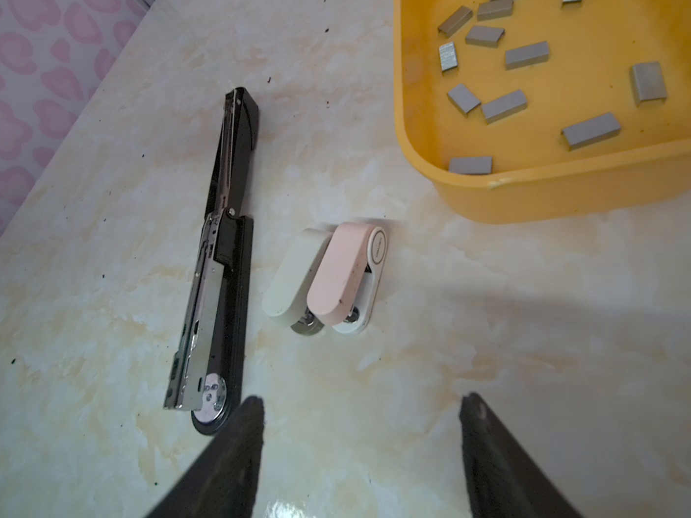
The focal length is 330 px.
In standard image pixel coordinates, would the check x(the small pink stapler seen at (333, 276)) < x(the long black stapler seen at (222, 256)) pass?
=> no
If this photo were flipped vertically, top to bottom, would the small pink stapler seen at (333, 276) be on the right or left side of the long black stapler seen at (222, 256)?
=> right
